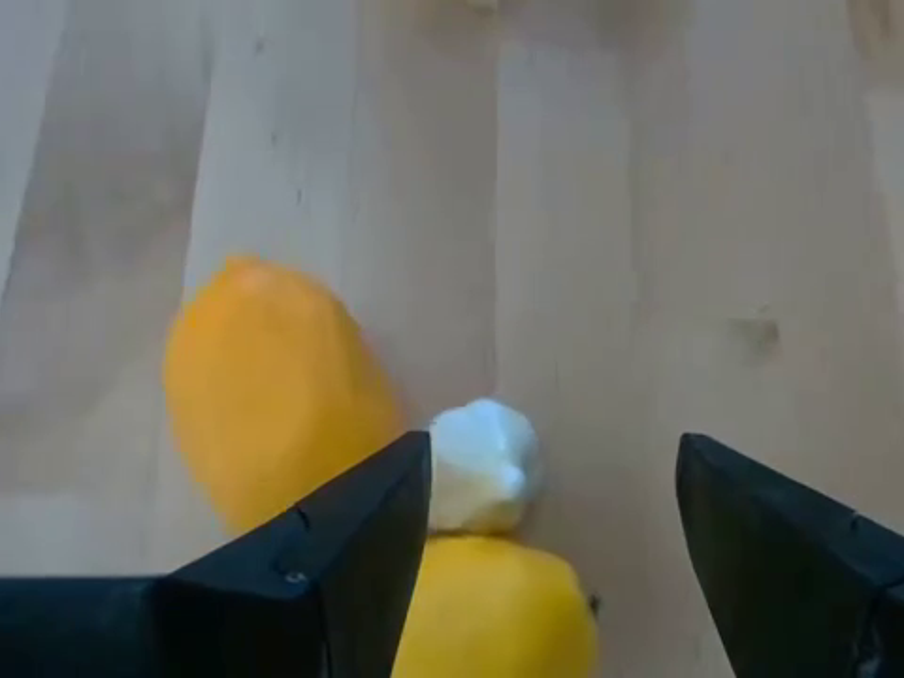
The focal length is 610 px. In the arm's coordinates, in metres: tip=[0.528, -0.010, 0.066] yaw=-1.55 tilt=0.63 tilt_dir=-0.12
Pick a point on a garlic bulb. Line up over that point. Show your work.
Garlic bulb: at (481, 468)
Going straight down, the gripper lands at: (525, 471)
Offset right in the image ≈ -0.011 m
Offset up in the image ≈ 0.001 m
Image right, in the arm's axes = (cos(yaw), sin(yaw)) = (cos(-1.55), sin(-1.55)) = (0.021, -1.000)
Image up, in the arm's axes = (-sin(yaw), cos(yaw)) = (1.000, 0.021)
Move = offset right · image right + offset up · image up = -0.011 · (0.021, -1.000) + 0.001 · (1.000, 0.021) = (0.001, 0.011) m
Goal = tip + move = (0.528, -0.010) + (0.001, 0.011) = (0.529, 0.001) m
Distance to move = √(0.001² + 0.011²) = 0.011 m
Lined up before moving (within 0.02 m)? 0.011 < 0.02, so yes
